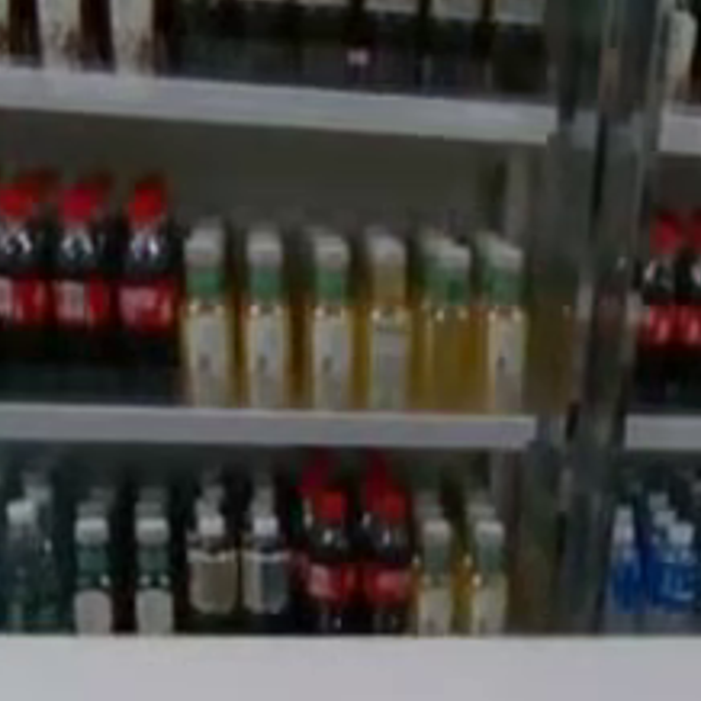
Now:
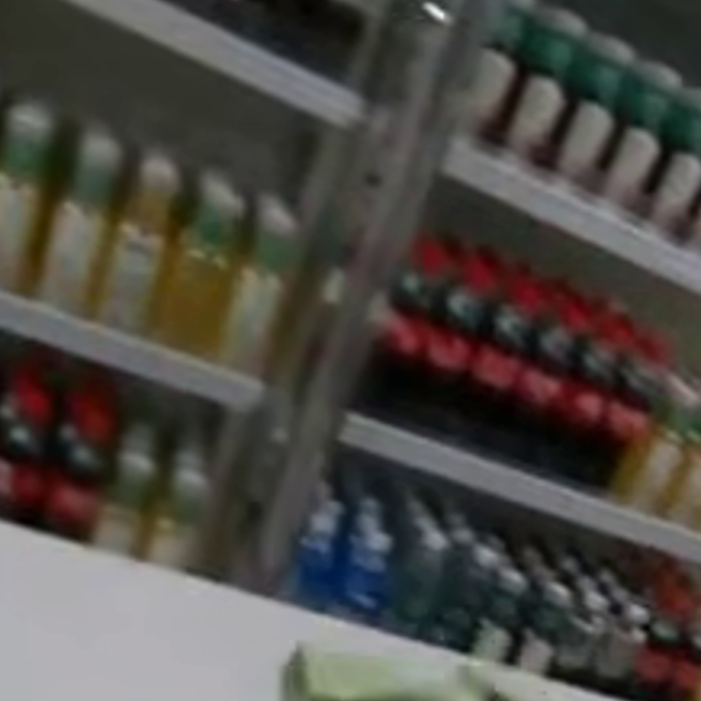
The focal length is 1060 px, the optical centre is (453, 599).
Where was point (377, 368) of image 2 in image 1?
[643, 365]
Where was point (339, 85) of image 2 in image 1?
[527, 105]
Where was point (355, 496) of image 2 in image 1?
[641, 497]
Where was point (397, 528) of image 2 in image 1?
[693, 516]
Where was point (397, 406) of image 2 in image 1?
[669, 396]
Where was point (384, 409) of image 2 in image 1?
[657, 403]
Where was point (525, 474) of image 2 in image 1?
out of view
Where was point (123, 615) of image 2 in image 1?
out of view
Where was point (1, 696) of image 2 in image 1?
out of view
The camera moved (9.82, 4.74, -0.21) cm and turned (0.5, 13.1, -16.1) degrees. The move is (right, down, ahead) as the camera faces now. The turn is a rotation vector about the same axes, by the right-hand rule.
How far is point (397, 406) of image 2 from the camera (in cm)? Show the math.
Same point in image 1: (669, 396)
Lens distortion: small
With the camera's turn undone = (669, 396) rotated by (-0.5, -13.1, 16.1) degrees = (472, 443)
Parallax in x = 472 - 397 = 75 px
Pixels from centre = 472 - 453 = 19 px
Depth = (focal length * move right - pixels from centre * move ahead) / parallax = (1060 * 9.82 - 19 * (-0.21)) / 75 = (10409.2 - (-3.99)) / 75 = 10413.19 / 75 = 138.8 cm
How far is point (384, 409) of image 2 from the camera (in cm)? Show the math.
Same point in image 1: (657, 403)
Lens distortion: small
With the camera's turn undone = (657, 403) rotated by (-0.5, -13.1, 16.1) degrees = (459, 446)
Parallax in x = 459 - 384 = 75 px
Pixels from centre = 459 - 453 = 6 px
Depth = (focal length * move right - pixels from centre * move ahead) / parallax = (1060 * 9.82 - 6 * (-0.21)) / 75 = (10409.2 - (-1.26)) / 75 = 10410.46 / 75 = 138.8 cm
